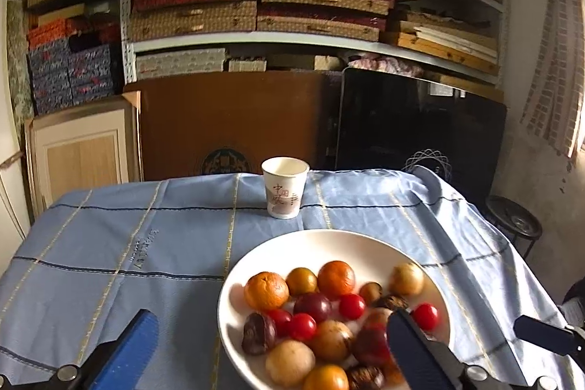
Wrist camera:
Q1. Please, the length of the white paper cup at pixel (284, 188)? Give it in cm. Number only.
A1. 10.7

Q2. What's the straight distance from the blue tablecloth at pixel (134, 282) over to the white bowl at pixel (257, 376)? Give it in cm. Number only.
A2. 21.5

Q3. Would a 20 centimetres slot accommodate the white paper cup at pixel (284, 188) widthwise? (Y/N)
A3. Y

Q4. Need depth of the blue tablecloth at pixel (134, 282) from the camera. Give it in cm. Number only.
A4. 35.5

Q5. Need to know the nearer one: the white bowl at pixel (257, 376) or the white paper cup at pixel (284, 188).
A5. white bowl

